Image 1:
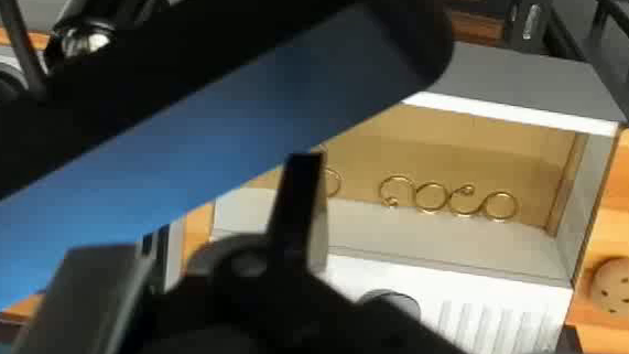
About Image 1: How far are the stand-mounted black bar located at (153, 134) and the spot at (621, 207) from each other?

Straight line: 58.6 cm.

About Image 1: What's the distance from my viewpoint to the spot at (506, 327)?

The depth is 74.7 cm.

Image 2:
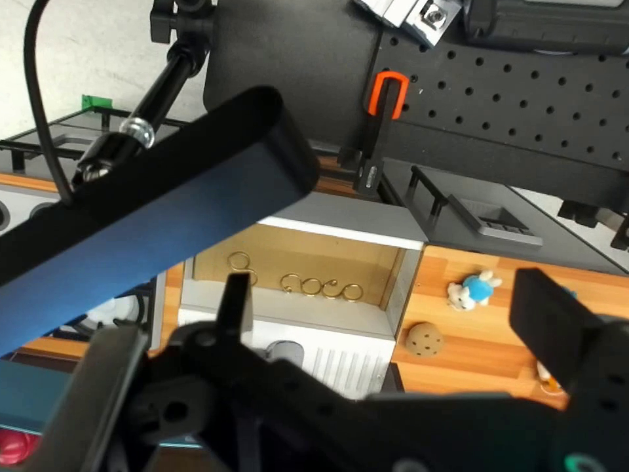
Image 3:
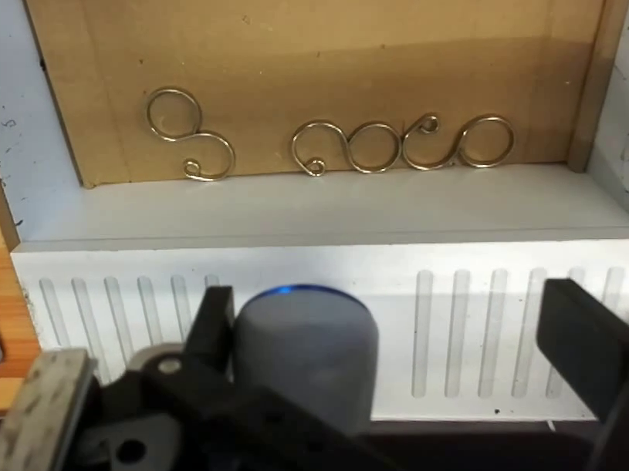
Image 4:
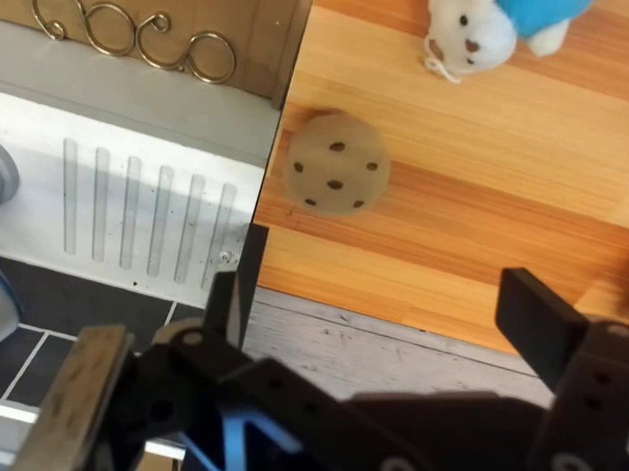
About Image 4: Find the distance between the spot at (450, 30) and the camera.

Maybe 23.3 cm.

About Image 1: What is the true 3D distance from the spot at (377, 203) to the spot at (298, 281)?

Around 71.5 cm.

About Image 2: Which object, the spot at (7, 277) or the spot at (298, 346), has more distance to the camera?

The spot at (298, 346).

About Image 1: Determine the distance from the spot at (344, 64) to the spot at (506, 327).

~62.4 cm

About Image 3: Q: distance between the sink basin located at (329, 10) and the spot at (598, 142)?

About 17.8 cm.

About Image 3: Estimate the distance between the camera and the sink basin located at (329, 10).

Maybe 34.1 cm.

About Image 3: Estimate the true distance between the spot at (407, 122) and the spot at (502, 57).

Somewhere around 6.8 cm.

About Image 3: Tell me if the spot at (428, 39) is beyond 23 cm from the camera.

yes

